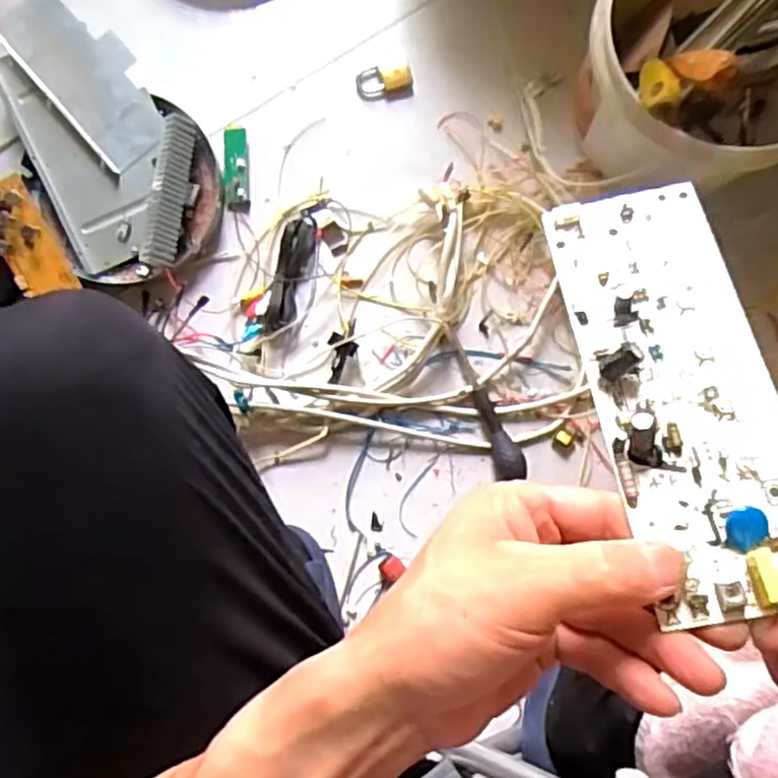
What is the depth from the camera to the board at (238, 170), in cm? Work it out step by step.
Edges: (234, 127), (237, 211)
Physical size across the view ≈ 8.9 cm
Size in pixels = √((237 - 234)² + (211 - 127)²) = 84 px
Focal length ≈ 710 px
Distance = focal length · physical size / size in pixels = 710 · 8.9 / 84 = 75.2 cm
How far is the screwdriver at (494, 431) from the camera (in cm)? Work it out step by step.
Edges: (453, 330), (506, 481)
Physical size across the view ≈ 16.3 cm
Size in pixels = √((506 - 453)² + (481 - 330)²) = 160 px
Distance = focal length · physical size / size in pixels = 710 · 16.3 / 160 = 72.3 cm
